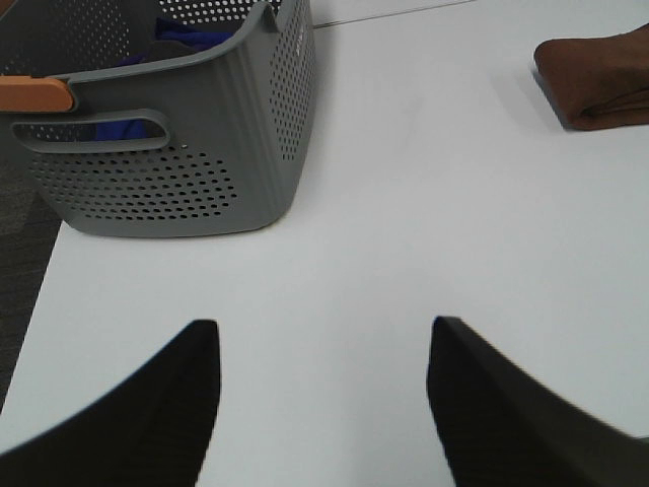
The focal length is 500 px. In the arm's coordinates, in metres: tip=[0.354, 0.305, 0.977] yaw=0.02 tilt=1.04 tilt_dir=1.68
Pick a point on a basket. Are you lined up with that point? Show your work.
Basket: pixel (172, 151)
Spot straight below the gripper: below the picture
Offset right in the picture ≈ -0.130 m
Offset up in the picture ≈ 0.230 m
Picture right, in the arm's axes = (cos(yaw), sin(yaw)) = (cos(0.02), sin(0.02)) = (1.000, 0.020)
Picture up, in the arm's axes = (-sin(yaw), cos(yaw)) = (-0.020, 1.000)
Move = offset right × picture right + offset up × picture up = -0.130 × (1.000, 0.020) + 0.230 × (-0.020, 1.000) = (-0.135, 0.227) m
Goal = tip + move = (0.354, 0.305) + (-0.135, 0.227) = (0.219, 0.532) m
Length of the move = √((-0.135)² + 0.227²) = 0.264 m
Lined up (within 0.02 m)? 0.264 ≥ 0.02, so no
